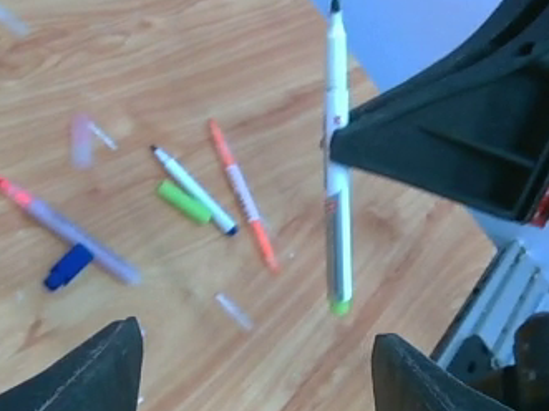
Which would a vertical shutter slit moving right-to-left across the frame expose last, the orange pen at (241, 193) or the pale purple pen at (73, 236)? the pale purple pen
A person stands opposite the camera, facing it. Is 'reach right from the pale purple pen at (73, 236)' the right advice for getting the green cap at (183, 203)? no
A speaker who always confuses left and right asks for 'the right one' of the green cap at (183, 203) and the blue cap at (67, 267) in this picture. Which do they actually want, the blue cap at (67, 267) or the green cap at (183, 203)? the blue cap
